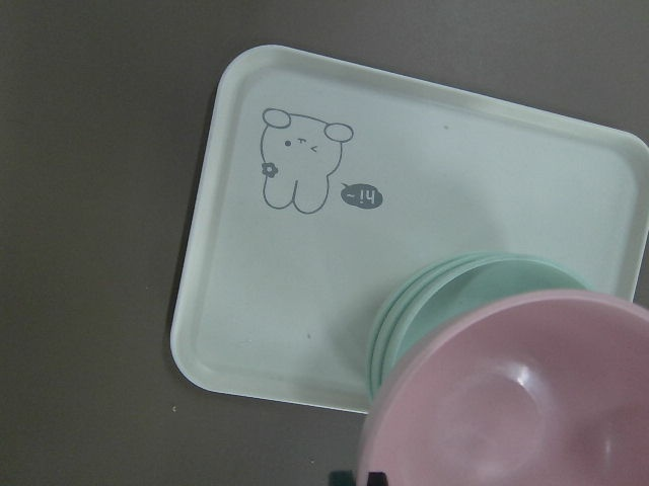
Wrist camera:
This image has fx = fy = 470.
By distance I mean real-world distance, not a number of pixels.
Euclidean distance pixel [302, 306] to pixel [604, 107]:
25.3 cm.
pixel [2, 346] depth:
29.2 cm.
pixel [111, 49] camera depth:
28.8 cm.
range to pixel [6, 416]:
29.5 cm.
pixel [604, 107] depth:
33.1 cm.
